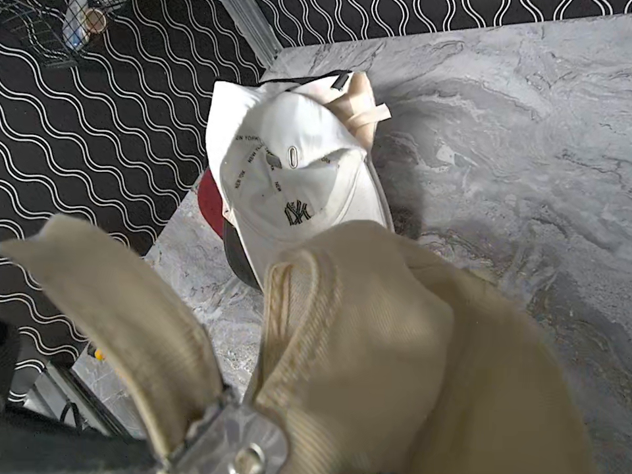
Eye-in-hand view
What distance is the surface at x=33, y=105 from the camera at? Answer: 68.7 centimeters
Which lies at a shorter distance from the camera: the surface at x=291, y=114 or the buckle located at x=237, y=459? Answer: the buckle located at x=237, y=459
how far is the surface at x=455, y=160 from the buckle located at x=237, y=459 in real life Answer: 52.2 centimeters
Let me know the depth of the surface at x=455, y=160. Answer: 56.0 centimeters
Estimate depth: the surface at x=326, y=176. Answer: 53.6 centimeters
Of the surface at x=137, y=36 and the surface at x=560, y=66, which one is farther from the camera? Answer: the surface at x=137, y=36
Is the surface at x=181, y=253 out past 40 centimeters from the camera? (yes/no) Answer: yes
